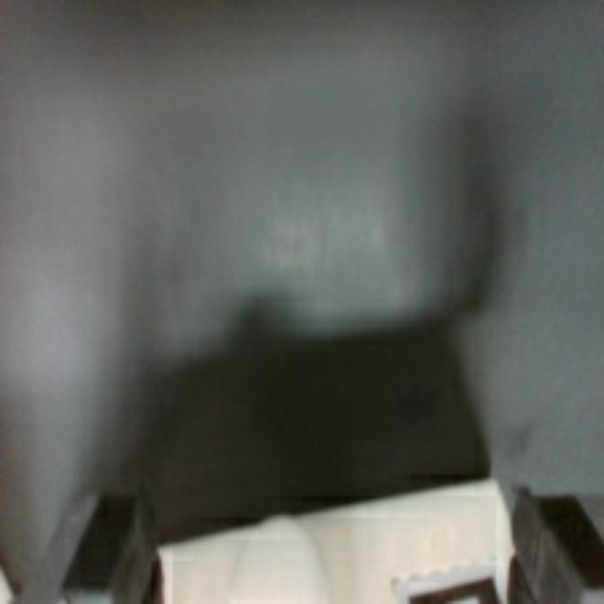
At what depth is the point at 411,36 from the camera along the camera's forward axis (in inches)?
2.95

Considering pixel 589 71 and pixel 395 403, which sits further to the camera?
pixel 395 403

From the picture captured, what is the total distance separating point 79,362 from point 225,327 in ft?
0.10

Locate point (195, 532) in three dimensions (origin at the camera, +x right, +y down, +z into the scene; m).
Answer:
(-0.029, 0.034, 0.110)

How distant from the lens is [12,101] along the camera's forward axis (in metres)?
0.07

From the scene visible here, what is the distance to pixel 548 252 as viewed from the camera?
9.3cm

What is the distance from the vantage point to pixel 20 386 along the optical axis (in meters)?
0.09

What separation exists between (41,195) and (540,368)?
4.32 inches

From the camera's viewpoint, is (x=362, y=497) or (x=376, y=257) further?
(x=362, y=497)

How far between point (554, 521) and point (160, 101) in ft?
0.26

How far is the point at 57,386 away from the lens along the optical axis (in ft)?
0.30

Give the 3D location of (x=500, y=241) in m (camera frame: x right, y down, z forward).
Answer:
(0.041, -0.007, 0.091)

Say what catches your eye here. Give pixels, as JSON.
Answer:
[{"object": "white tray", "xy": [311, 540]}]

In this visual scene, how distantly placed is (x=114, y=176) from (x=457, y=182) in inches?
2.57

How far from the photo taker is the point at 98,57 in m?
0.07

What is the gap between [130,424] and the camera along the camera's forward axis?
0.10 metres

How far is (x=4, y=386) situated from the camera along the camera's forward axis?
0.294 ft
